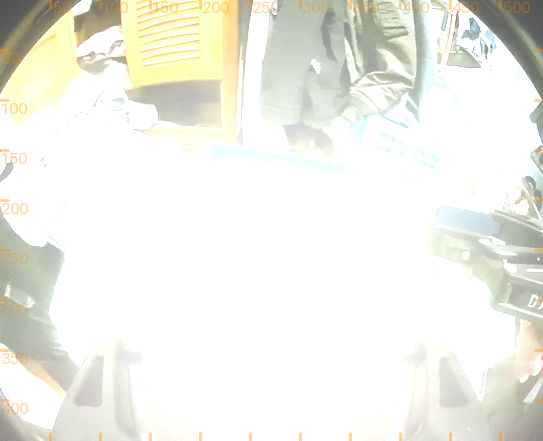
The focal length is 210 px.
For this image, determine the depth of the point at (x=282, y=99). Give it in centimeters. approx. 48.7 centimetres
